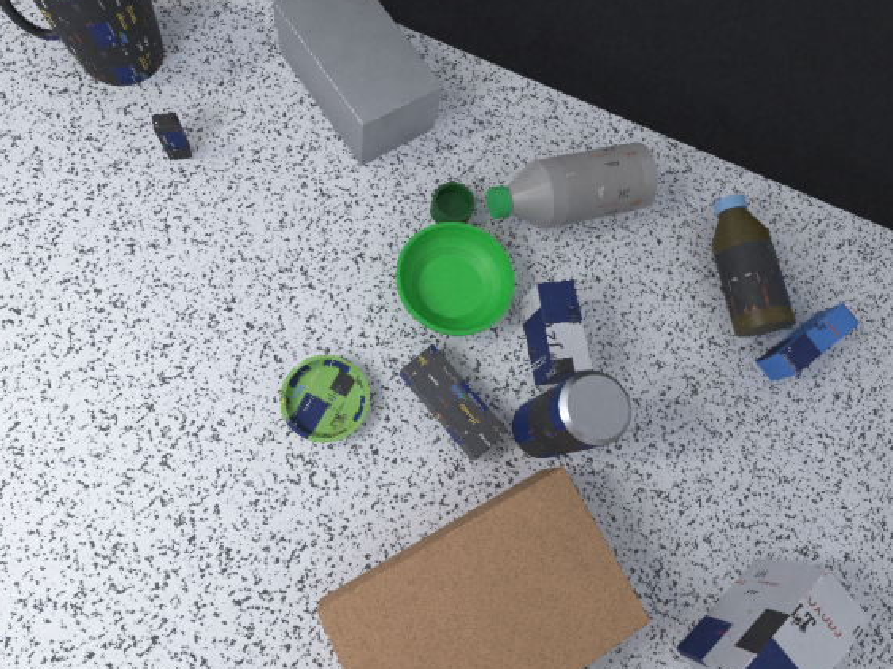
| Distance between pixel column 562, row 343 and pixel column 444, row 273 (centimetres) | 13.3 |
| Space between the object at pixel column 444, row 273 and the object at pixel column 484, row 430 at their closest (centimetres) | 1.1 |
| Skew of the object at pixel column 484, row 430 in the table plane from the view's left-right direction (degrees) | 49 |
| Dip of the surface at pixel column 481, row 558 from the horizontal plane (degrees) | 0 |
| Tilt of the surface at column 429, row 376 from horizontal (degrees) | 0 |
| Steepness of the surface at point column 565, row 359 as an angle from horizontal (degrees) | 0 |
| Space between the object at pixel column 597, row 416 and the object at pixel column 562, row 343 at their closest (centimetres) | 1.2 |
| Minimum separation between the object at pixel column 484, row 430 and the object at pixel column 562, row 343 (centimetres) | 5.4 |
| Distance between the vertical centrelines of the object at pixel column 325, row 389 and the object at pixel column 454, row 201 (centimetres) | 22.2 |
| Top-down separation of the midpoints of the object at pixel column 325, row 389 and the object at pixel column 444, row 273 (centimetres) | 15.7 |
